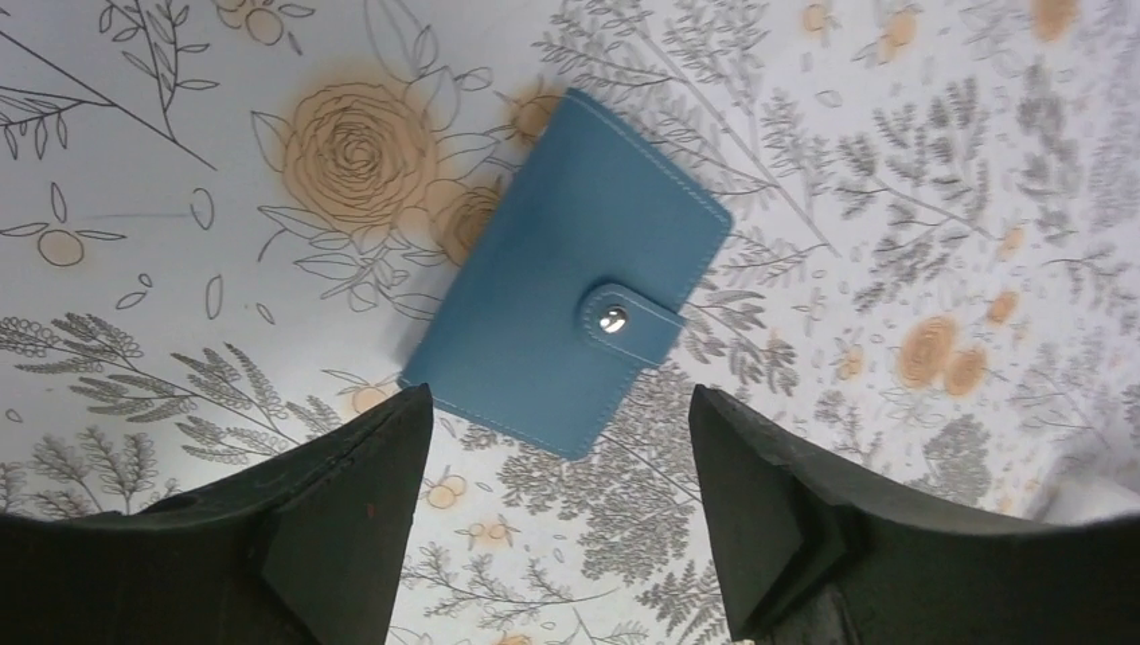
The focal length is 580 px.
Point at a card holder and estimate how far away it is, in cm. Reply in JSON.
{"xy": [559, 319], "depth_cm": 18.5}
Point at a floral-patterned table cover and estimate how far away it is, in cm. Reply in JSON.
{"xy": [262, 148], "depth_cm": 15.4}
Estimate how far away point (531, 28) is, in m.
0.169
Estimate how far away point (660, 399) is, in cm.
23.6
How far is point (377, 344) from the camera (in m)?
0.184
